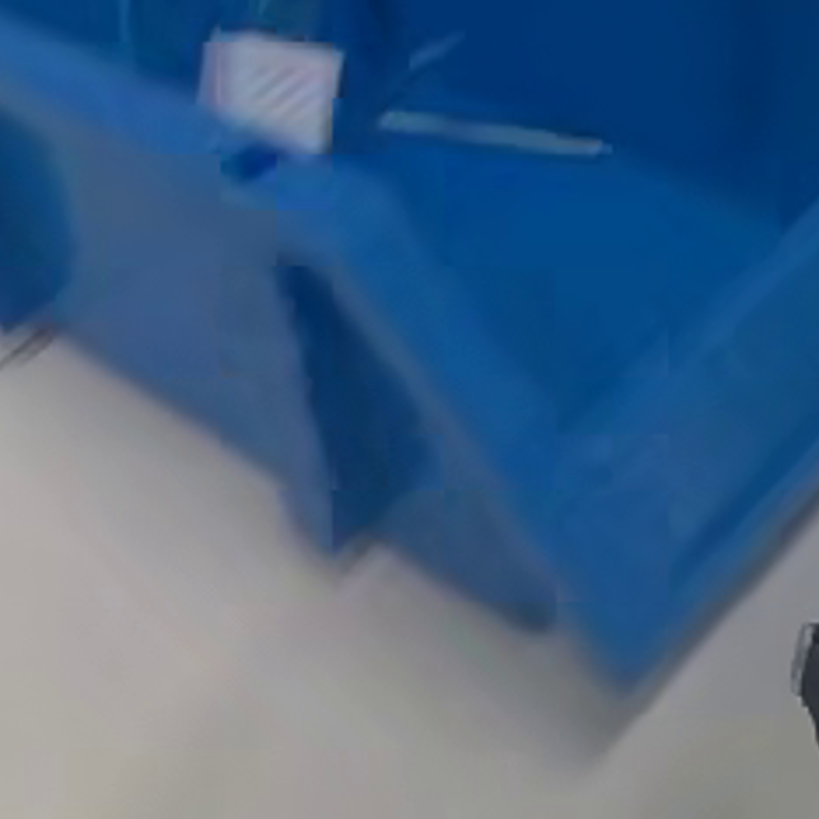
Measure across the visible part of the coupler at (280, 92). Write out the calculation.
True size ≈ 2.6 cm
Edges: (202, 79), (333, 101)
Size in pixels = √((333 - 202)² + (101 - 79)²) = 133 px
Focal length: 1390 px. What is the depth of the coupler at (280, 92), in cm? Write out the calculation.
Distance from the camera = focal length × true size / size in pixels = 1390 × 2.6 / 133 = 27.2 cm
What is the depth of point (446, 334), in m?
0.160
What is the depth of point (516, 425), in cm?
16.3
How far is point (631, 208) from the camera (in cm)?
26.1
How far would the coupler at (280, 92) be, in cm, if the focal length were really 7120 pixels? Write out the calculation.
Distance from the camera = focal length × true size / size in pixels = 7120 × 2.6 / 133 = 139.2 cm
